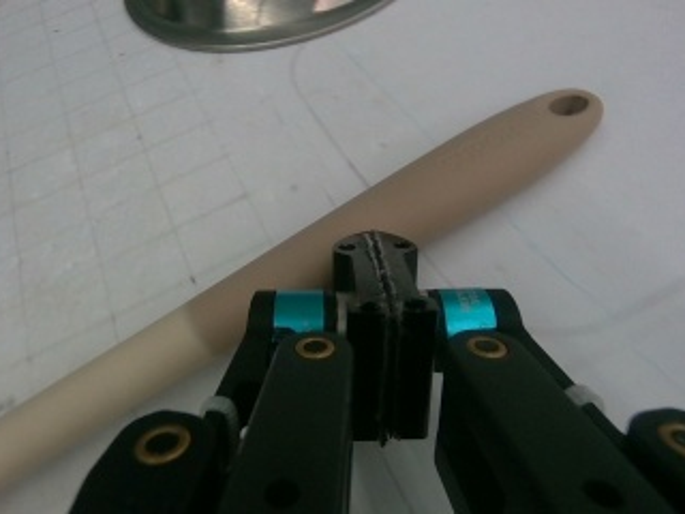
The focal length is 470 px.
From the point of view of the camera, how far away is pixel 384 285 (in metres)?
0.078

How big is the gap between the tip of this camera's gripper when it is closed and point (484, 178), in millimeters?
40

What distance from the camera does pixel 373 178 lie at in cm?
13.7

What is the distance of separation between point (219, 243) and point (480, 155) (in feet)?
0.242

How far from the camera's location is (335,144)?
146 mm

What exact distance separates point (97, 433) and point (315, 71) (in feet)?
0.436

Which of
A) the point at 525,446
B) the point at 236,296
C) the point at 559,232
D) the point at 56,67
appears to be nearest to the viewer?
the point at 525,446

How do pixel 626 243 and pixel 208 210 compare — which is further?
pixel 208 210

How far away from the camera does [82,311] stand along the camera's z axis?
0.125m

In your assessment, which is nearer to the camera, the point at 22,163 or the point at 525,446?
the point at 525,446

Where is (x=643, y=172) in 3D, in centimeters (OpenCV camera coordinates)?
(8.0, -2.3, 12.6)

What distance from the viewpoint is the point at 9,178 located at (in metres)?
0.157

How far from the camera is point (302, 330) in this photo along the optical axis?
0.074 metres

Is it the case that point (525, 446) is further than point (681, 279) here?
No

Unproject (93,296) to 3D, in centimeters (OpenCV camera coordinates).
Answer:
(-7.0, 1.1, 12.7)

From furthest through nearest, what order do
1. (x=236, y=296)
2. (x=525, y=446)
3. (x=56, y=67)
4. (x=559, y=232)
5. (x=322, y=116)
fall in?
1. (x=56, y=67)
2. (x=322, y=116)
3. (x=559, y=232)
4. (x=236, y=296)
5. (x=525, y=446)

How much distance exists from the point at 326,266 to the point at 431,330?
34 millimetres

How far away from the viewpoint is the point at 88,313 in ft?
0.407

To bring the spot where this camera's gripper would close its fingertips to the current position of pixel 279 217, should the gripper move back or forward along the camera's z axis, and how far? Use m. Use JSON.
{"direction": "forward", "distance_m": 0.021}

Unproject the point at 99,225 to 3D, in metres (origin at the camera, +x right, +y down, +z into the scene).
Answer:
(-0.075, -0.010, 0.140)

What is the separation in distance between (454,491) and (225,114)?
13.7 centimetres

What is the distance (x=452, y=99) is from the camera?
15.0 cm

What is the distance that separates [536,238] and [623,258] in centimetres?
2.0

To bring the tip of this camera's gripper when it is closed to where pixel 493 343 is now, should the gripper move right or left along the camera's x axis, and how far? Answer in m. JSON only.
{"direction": "right", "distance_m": 0.018}

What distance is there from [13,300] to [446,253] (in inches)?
4.79

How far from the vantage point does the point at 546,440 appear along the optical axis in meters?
0.051

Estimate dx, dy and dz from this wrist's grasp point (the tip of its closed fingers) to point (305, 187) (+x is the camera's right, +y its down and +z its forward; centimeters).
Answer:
(-1.5, -2.7, 2.6)
